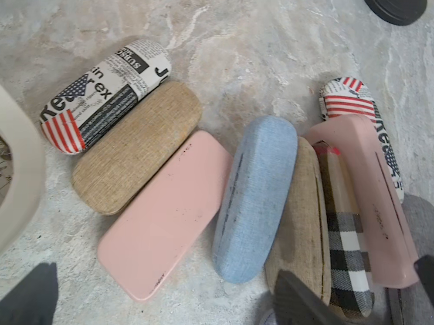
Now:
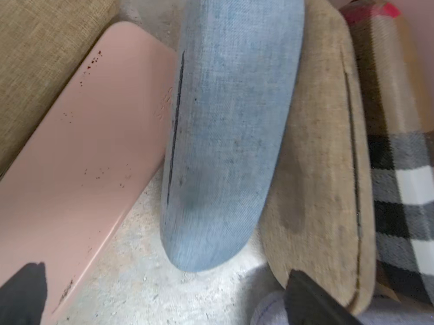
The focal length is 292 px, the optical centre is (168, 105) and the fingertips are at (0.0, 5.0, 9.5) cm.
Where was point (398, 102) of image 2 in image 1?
[340, 197]
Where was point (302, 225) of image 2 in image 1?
[293, 257]
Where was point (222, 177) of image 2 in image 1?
[255, 221]
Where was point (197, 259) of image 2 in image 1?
[235, 271]
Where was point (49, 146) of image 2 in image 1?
[160, 191]
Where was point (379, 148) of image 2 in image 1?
[332, 219]
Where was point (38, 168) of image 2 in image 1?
[153, 202]
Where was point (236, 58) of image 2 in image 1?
[268, 161]
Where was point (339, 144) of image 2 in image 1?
[313, 212]
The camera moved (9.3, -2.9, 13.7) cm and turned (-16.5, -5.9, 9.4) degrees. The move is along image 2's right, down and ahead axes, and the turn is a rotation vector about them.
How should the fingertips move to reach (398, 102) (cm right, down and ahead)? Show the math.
Match in image 1: (340, 197)
Lens distortion: small, but non-square pixels can throw off triangulation
Depth by eye ≈ 14.3 cm
Right of the camera = (x - centre x) · depth / focal length = (398 - 168) · 14.3 / 292 = 11.3 cm
Down from the camera = (y - centre y) · depth / focal length = (102 - 105) · 14.3 / 292 = -0.1 cm
Offset = (right, down, depth) - fingertips = (11.3, -0.1, 14.3) - (0.0, 5.0, 9.5) = (11.3, -5.1, 4.8) cm
Would the fingertips close on that exact spot? no
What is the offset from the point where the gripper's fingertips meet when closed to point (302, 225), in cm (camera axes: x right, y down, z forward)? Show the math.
Match in image 1: (293, 257)
Lens distortion: small, but non-square pixels can throw off triangulation
Depth by eye ≈ 15.3 cm
Right of the camera ≈ 7.0 cm
Down from the camera ≈ 5.9 cm
Offset = (right, down, depth) - fingertips = (7.0, 5.9, 15.3) - (0.0, 5.0, 9.5) = (7.0, 0.9, 5.8) cm
Would the fingertips close on that exact spot? no
